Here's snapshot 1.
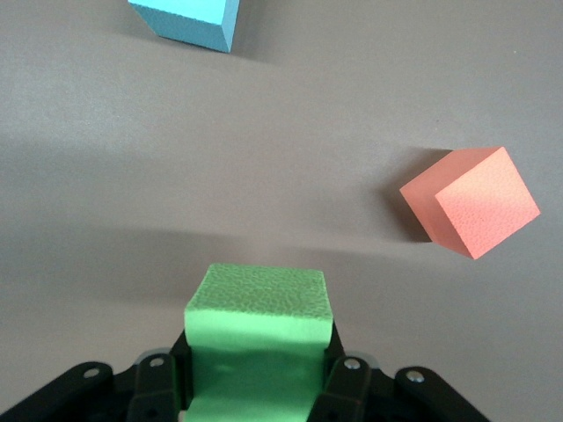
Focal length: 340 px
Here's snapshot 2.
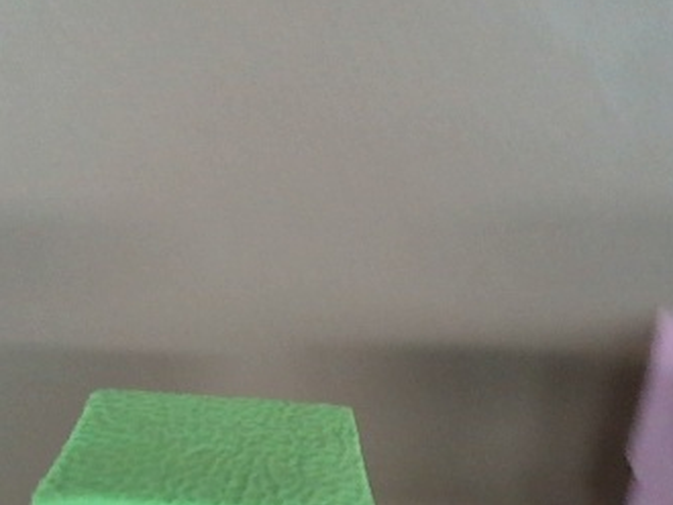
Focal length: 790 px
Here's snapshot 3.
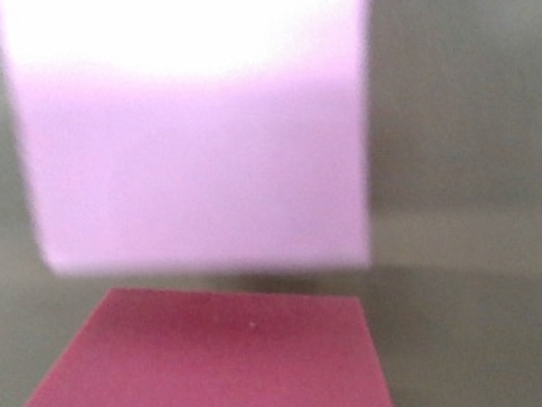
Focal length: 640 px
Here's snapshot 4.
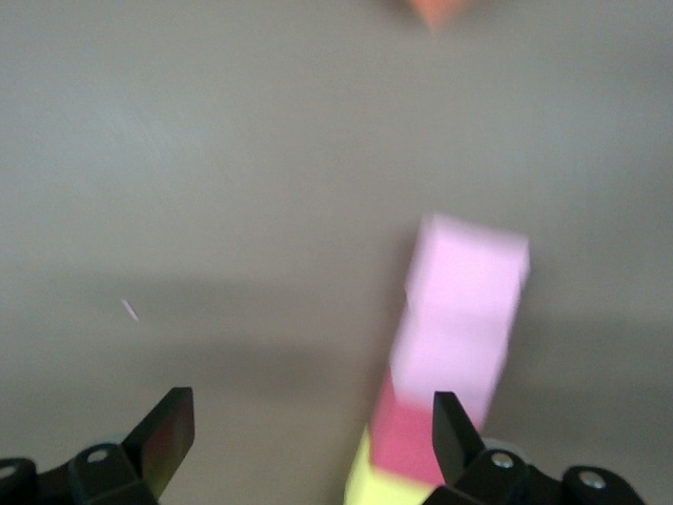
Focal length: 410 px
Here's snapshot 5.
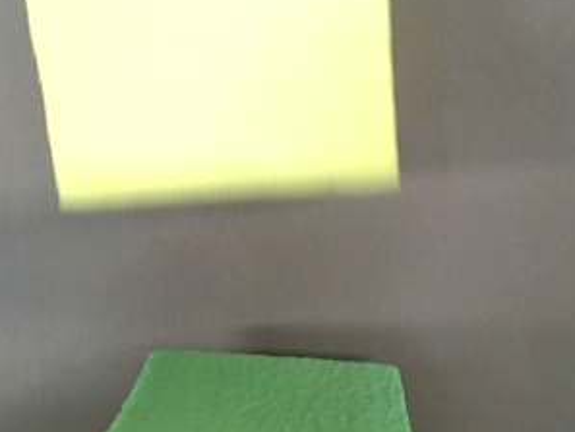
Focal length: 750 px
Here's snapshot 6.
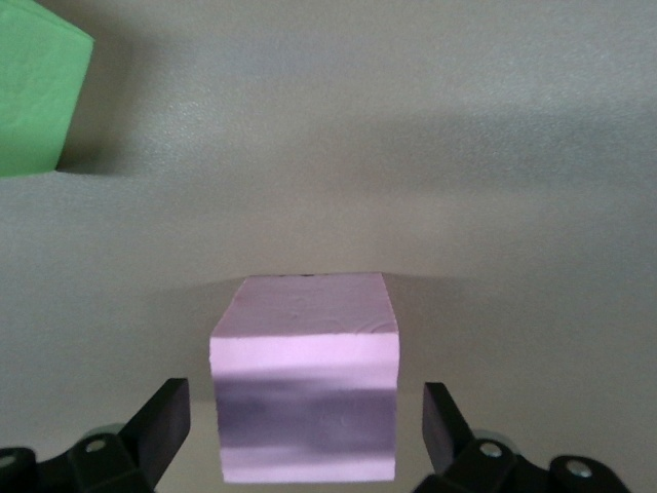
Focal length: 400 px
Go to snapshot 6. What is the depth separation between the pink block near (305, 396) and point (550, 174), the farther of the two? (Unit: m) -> ~0.04 m
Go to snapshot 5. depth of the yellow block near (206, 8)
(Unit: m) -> ~0.14 m
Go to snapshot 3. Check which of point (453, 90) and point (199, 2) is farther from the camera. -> point (453, 90)
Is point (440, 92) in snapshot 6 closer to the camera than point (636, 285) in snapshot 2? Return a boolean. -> true
